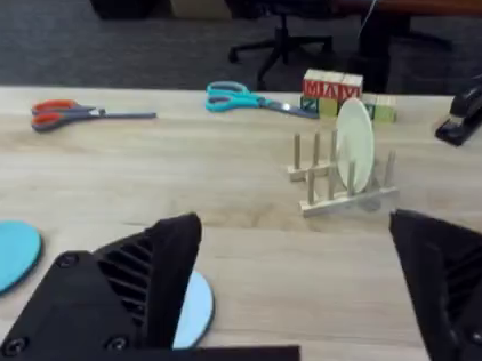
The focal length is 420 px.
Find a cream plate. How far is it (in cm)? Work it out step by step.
Position in the image: (354, 137)
Edges: (355, 98), (355, 191)
Apparent size = 191 - 98 = 93 px
Real size ~ 11.0 cm
Depth = focal length * real size / apparent size = 420 * 11.0 / 93 = 49.7 cm
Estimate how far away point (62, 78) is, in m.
2.66
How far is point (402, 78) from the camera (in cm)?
248.3
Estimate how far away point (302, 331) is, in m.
0.41
